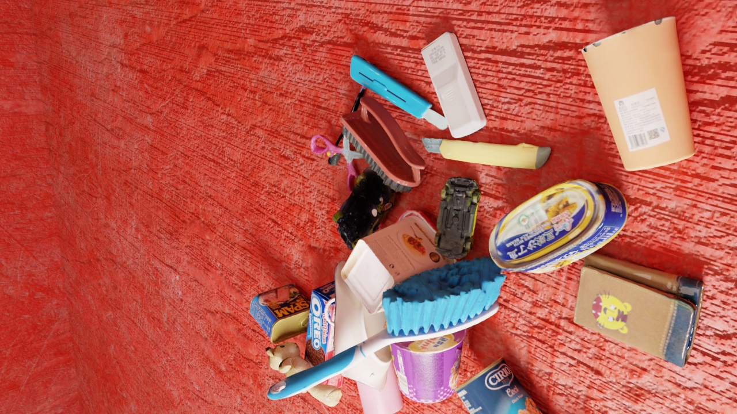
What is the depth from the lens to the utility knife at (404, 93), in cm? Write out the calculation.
Edges: (350, 64), (448, 125)
Real size parallel to the image plane: about 15.8 cm
Size in the image = sqrt((448 - 350)^2 + (125 - 64)^2) = 115 px
Focal length: about 530 px
Depth = focal length * real size / size in the image = 530 * 15.8 / 115 = 72.8 cm
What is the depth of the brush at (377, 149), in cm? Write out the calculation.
Edges: (352, 112), (419, 185)
Real size parallel to the image plane: about 13.7 cm
Size in the image = sqrt((419 - 352)^2 + (185 - 112)^2) = 99 px
Depth = focal length * real size / size in the image = 530 * 13.7 / 99 = 73.3 cm
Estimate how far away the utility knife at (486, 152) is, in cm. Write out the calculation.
Edges: (425, 148), (548, 157)
Real size parallel to the image plane: about 15.2 cm
Size in the image = sqrt((548 - 425)^2 + (157 - 148)^2) = 123 px
Depth = focal length * real size / size in the image = 530 * 15.2 / 123 = 65.5 cm
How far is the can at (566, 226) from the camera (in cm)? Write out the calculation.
Edges: (492, 260), (623, 195)
Real size parallel to the image plane: about 15.8 cm
Size in the image = sqrt((623 - 492)^2 + (260 - 195)^2) = 146 px
Depth = focal length * real size / size in the image = 530 * 15.8 / 146 = 57.4 cm
